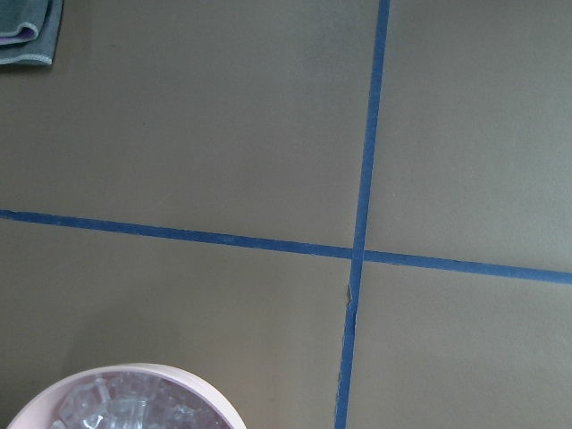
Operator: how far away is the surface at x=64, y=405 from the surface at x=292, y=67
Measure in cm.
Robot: 35.3 centimetres
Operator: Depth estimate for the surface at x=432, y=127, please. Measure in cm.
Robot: 38.7 centimetres
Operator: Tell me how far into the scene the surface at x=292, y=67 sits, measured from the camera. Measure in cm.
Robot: 40.1 centimetres
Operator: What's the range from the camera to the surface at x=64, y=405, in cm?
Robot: 32.5 centimetres
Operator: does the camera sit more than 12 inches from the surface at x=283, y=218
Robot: yes
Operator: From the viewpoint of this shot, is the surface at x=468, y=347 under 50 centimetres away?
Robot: yes
